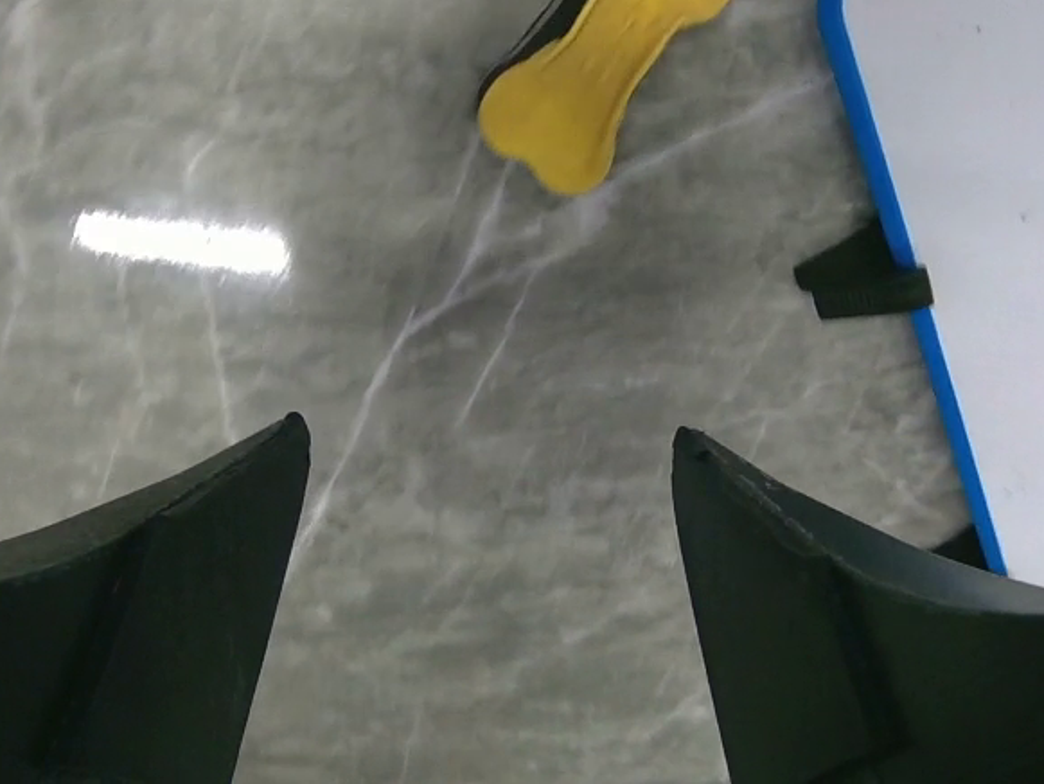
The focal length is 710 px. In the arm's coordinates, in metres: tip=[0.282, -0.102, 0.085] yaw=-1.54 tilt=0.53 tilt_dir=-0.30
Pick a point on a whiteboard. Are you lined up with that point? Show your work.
Whiteboard: at (956, 24)
Going straight down, the gripper lands at: (455, 325)
Offset right in the image ≈ 0.116 m
Offset up in the image ≈ 0.083 m
Image right, in the arm's axes = (cos(yaw), sin(yaw)) = (cos(-1.54), sin(-1.54)) = (0.031, -1.000)
Image up, in the arm's axes = (-sin(yaw), cos(yaw)) = (1.000, 0.031)
Move = offset right × image right + offset up × image up = 0.116 × (0.031, -1.000) + 0.083 × (1.000, 0.031) = (0.087, -0.113) m
Target = tip + move = (0.282, -0.102) + (0.087, -0.113) = (0.369, -0.215) m
Distance to move = √(0.087² + (-0.113)²) = 0.143 m
Lined up (within 0.02 m)? 0.143 ≥ 0.02, so no
